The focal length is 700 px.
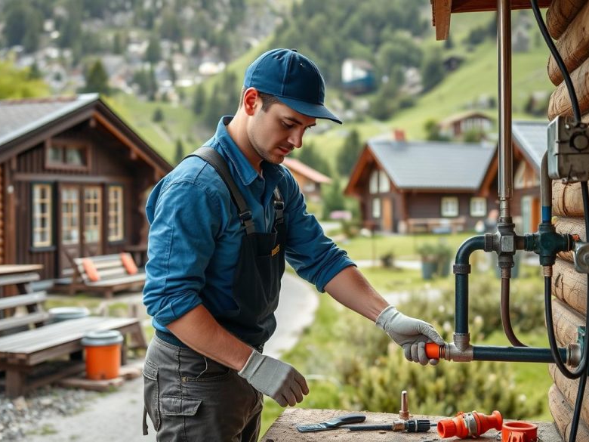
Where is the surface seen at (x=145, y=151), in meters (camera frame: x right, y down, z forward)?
(-3.55, -1.66, 16.78)

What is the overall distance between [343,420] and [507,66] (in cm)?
144

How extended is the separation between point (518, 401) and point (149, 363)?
156 inches

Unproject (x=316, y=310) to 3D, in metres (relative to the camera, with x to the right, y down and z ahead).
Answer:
(0.40, 1.65, 13.08)

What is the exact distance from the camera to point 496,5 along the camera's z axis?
9.56 feet

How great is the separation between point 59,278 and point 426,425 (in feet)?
46.0

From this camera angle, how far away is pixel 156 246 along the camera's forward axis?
221cm

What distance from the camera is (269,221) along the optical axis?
8.51ft

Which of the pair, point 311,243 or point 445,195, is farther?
point 445,195

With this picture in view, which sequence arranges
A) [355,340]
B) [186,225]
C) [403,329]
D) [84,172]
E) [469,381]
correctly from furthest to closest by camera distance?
[84,172]
[355,340]
[469,381]
[403,329]
[186,225]

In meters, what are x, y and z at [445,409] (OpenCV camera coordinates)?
(1.19, 1.48, 5.53)

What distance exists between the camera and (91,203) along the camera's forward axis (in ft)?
54.3

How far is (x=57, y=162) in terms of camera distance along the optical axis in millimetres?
15387

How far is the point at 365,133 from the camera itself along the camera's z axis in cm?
7979

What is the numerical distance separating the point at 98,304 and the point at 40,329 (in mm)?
5113

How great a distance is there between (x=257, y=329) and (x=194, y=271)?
0.47 meters

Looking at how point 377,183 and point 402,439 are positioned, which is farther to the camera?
point 377,183

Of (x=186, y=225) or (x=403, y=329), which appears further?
(x=403, y=329)

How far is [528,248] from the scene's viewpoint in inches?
85.7

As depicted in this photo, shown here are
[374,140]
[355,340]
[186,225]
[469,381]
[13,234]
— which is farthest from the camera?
[374,140]

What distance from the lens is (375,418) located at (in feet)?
9.20

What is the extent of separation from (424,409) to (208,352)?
3.73 meters

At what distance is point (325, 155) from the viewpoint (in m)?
69.3
